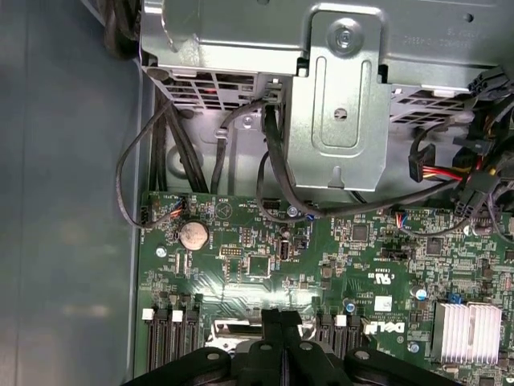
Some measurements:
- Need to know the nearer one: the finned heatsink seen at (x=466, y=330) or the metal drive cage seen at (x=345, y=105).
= metal drive cage
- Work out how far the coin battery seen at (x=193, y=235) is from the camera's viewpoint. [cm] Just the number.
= 22.7
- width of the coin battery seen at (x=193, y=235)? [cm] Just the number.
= 2.1
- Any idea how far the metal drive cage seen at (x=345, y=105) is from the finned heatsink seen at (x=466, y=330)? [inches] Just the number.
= 7.9
